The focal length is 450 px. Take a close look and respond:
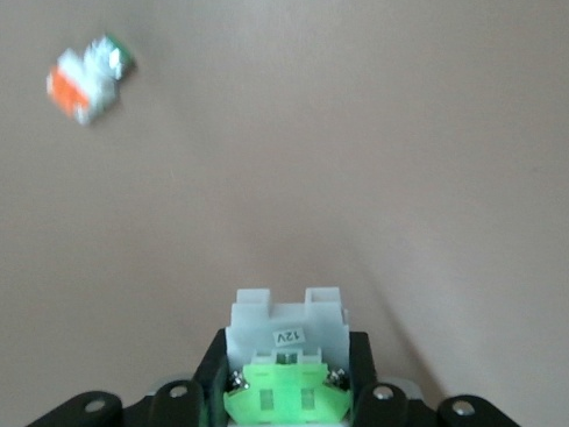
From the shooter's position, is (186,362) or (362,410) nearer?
(362,410)

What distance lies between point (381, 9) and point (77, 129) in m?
0.271

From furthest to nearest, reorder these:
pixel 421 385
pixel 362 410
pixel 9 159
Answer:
pixel 421 385 → pixel 9 159 → pixel 362 410

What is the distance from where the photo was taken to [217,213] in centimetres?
40.1

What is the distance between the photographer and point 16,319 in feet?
1.409

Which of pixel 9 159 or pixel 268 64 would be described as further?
pixel 9 159

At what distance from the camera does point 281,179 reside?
0.392m

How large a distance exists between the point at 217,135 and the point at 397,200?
16.6 centimetres

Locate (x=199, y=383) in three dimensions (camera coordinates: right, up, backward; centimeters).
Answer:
(-2.3, -4.6, -12.6)

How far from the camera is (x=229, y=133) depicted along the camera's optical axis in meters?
0.385

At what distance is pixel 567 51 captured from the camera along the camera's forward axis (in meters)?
0.361

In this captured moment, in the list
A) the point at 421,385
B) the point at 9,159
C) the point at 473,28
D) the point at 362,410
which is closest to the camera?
the point at 362,410

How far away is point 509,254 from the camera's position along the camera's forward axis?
1.319ft

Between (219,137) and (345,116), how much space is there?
10.8 cm

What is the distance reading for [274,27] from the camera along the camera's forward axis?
1.195 feet

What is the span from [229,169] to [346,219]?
11.1 cm

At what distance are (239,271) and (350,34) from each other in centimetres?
22.6

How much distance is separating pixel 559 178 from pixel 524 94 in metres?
0.083

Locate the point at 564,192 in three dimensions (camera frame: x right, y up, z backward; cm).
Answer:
(25.4, 1.9, -38.8)

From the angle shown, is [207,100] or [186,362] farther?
[186,362]

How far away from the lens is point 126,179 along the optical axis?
39.7 centimetres

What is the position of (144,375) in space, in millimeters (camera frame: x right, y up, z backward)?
(-131, -152, -439)

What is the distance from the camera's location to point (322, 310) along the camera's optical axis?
14.2 centimetres
